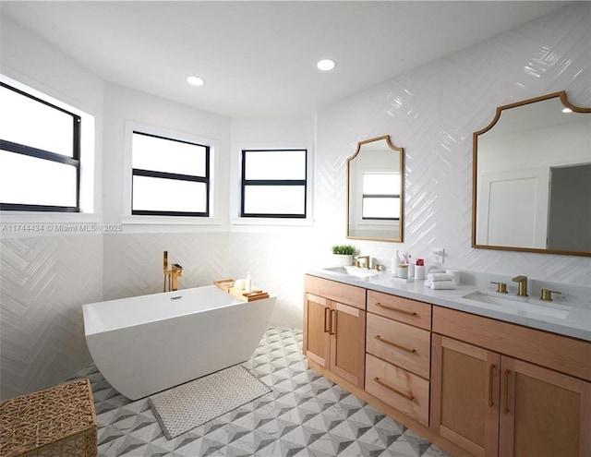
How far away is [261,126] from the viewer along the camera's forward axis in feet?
12.4

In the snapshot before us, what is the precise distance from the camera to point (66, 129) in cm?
267

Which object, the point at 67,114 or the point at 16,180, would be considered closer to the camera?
the point at 16,180

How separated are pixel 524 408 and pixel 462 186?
1.43 m

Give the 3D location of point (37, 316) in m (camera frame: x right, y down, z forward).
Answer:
(-1.95, 0.66, 2.26)

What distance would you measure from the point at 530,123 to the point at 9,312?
369 centimetres

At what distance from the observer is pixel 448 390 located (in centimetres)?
172

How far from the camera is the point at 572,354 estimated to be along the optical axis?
1295 mm

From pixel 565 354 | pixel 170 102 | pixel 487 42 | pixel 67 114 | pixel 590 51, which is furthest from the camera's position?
pixel 170 102

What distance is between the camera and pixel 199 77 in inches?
108

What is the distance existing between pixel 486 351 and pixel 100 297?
316 centimetres

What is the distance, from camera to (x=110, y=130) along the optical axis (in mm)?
2961

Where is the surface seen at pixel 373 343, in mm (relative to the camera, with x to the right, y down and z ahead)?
(562, 831, 2150)

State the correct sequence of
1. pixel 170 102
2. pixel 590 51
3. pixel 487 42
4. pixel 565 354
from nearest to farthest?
1. pixel 565 354
2. pixel 590 51
3. pixel 487 42
4. pixel 170 102

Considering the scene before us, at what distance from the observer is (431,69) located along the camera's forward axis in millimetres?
2400

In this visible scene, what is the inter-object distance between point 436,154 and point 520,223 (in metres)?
0.79

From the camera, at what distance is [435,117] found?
94.0 inches

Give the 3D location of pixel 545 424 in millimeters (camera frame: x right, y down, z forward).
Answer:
(1152, 903, 1378)

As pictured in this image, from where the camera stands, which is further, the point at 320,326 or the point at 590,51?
the point at 320,326

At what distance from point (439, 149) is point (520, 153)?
55 cm

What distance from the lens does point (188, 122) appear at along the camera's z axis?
11.5ft

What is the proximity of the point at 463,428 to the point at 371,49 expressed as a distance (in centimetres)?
255
